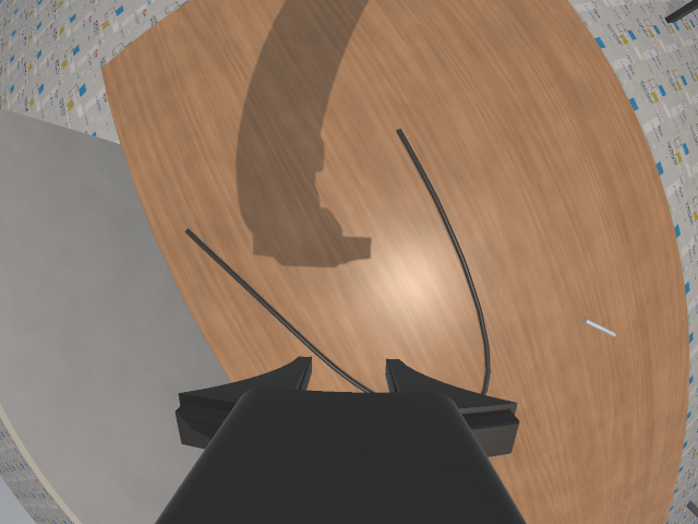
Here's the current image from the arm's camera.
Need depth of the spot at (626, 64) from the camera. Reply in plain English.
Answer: About 88.9 cm.
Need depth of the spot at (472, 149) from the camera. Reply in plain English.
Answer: About 27.6 cm.
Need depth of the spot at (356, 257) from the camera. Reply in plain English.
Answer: About 29.1 cm.
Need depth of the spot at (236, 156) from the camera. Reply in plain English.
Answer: About 28.6 cm.
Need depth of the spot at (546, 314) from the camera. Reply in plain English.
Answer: About 28.9 cm.
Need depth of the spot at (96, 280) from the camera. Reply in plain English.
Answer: About 32.2 cm.
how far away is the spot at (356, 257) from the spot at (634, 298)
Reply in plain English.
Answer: The distance is about 33.8 cm.
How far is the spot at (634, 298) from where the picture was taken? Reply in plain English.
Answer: Roughly 28.3 cm from the viewpoint.
